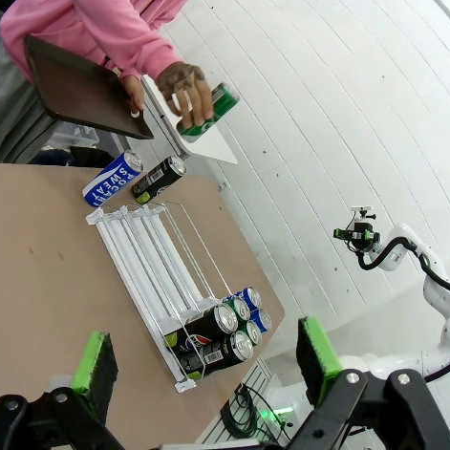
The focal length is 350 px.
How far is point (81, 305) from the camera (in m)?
0.522
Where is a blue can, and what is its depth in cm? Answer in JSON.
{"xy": [124, 168], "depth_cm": 62.0}
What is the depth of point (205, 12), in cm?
230.9
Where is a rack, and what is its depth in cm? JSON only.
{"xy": [166, 283], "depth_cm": 72.6}
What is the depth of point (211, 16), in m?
2.294
